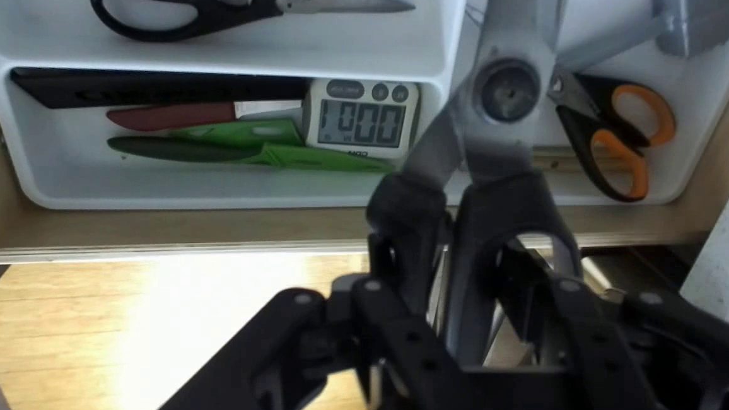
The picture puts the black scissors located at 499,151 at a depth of 6.3 inches.
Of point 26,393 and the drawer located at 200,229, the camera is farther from point 26,393.
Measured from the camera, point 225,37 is 12.2 inches away.
